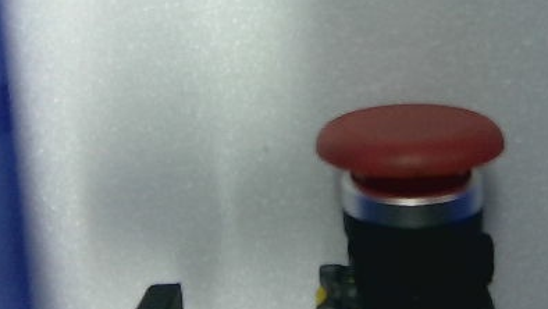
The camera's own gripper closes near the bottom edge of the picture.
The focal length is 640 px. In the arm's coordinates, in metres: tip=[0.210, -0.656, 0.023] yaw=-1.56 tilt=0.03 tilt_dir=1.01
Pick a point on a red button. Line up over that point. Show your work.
Red button: pixel (395, 139)
Going straight down, the gripper lands at: (385, 296)
Gap right in the picture: about 0.001 m
Gap up in the picture: about 0.042 m
Picture right, in the arm's axes = (cos(yaw), sin(yaw)) = (cos(-1.56), sin(-1.56)) = (0.011, -1.000)
Picture up, in the arm's axes = (-sin(yaw), cos(yaw)) = (1.000, 0.011)
Move = gap right * picture right + gap up * picture up = 0.001 * (0.011, -1.000) + 0.042 * (1.000, 0.011) = (0.042, -0.001) m
New position = tip + move = (0.210, -0.656) + (0.042, -0.001) = (0.252, -0.657) m
Distance to move = sqrt(0.042^2 + (-0.001)^2) = 0.042 m
Lined up already (within 0.02 m)? 0.042 >= 0.02, so no
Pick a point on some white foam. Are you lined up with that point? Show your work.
White foam: pixel (207, 6)
Going straight down, the gripper lands at: (385, 296)
Gap right in the picture: about -0.046 m
Gap up in the picture: about 0.073 m
Picture right, in the arm's axes = (cos(yaw), sin(yaw)) = (cos(-1.56), sin(-1.56)) = (0.011, -1.000)
Picture up, in the arm's axes = (-sin(yaw), cos(yaw)) = (1.000, 0.011)
Move = gap right * picture right + gap up * picture up = -0.046 * (0.011, -1.000) + 0.073 * (1.000, 0.011) = (0.072, 0.047) m
New position = tip + move = (0.210, -0.656) + (0.072, 0.047) = (0.282, -0.609) m
Distance to move = sqrt(0.072^2 + 0.047^2) = 0.086 m
Lined up (within 0.02 m)? 0.086 >= 0.02, so no
